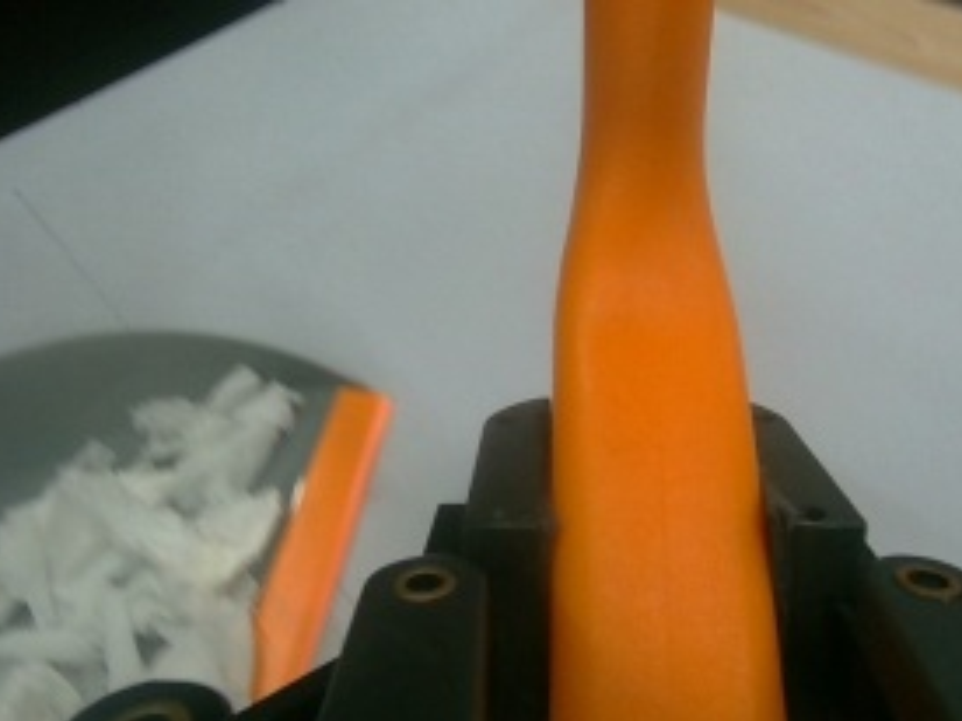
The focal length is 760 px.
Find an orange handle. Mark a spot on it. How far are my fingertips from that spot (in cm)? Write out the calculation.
Where the fingertips would meet: pixel (622, 463), depth ~ 11.2 cm
Orange handle: pixel (669, 701), depth ~ 7.0 cm
Forward = object depth - fingertip depth = 7.0 - 11.2 = -4.2 cm
Right of the fingertips ~ 0.1 cm
Down from the fingertips ~ 2.0 cm
Distance = sqrt(forward**2 + right**2 + down**2) = sqrt((-4.2)**2 + 0.1**2 + 2.0**2) = 4.7 cm
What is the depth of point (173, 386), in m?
0.258
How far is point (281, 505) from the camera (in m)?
0.225
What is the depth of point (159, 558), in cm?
21.9
